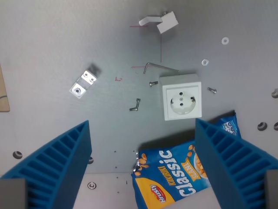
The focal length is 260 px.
Prompt: Quick check: how far is the grey counter seen at (56,39) from the white socket seen at (181,101)? Reply in plain English.
Response: roughly 224 mm

Prompt: I'd like the distance from the camera to the hex key seen at (158,66). Reply in plain English.
Response: I'd estimate 445 mm.

Prompt: distance camera the small metal bracket seen at (84,82)
Reply in plain English.
Response: Around 442 mm.

Prompt: What is the Euclidean distance between the small metal bracket seen at (84,82) and point (180,8)? Reply in plain English.
Response: Looks like 194 mm.

